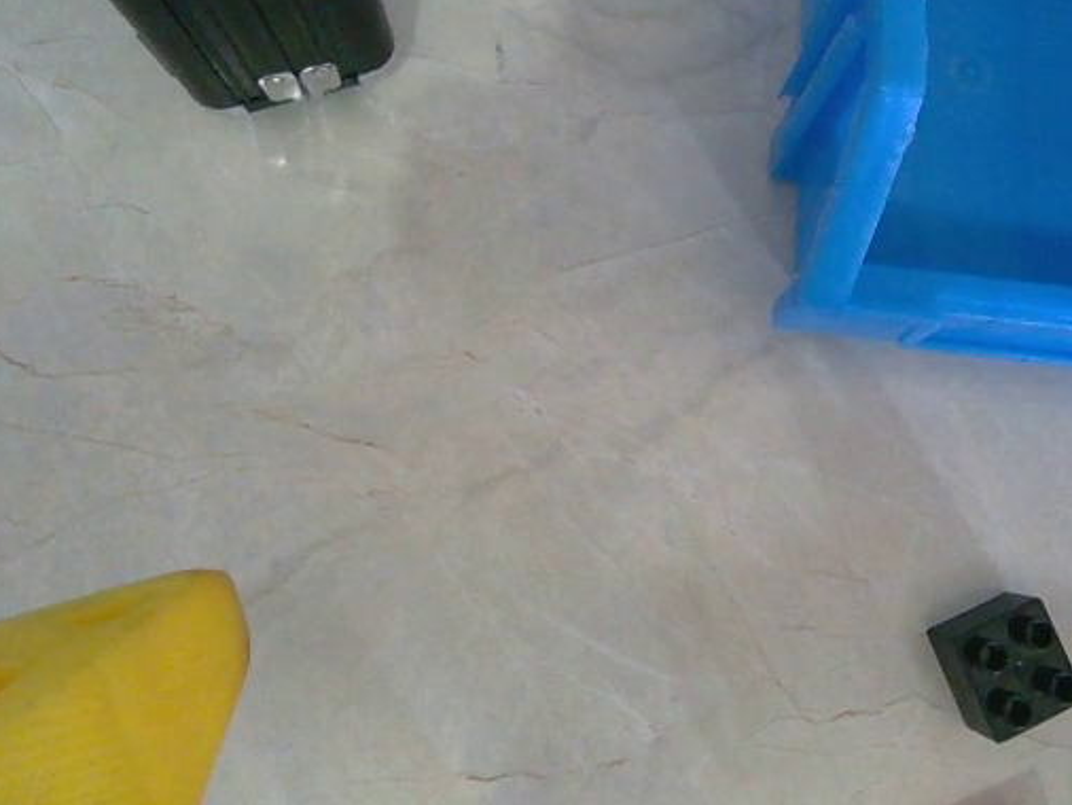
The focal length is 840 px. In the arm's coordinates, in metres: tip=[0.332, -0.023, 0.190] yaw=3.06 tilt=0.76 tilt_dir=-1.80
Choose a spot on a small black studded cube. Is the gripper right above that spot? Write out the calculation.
Small black studded cube: pixel (1001, 657)
Where the gripper would land: (584, 580)
Gap right in the picture ≈ 0.123 m
Gap up in the picture ≈ -0.023 m
Picture right, in the arm's axes = (cos(yaw), sin(yaw)) = (cos(3.06), sin(3.06)) = (-0.997, 0.082)
Picture up, in the arm's axes = (-sin(yaw), cos(yaw)) = (-0.082, -0.997)
Move = gap right × picture right + gap up × picture up = 0.123 × (-0.997, 0.082) + (-0.023) × (-0.082, -0.997) = (-0.121, 0.033) m
New position = tip + move = (0.332, -0.023) + (-0.121, 0.033) = (0.211, 0.010) m
Distance to move = √((-0.121)² + 0.033²) = 0.125 m
Lined up (within 0.02 m)? 0.125 ≥ 0.02, so no
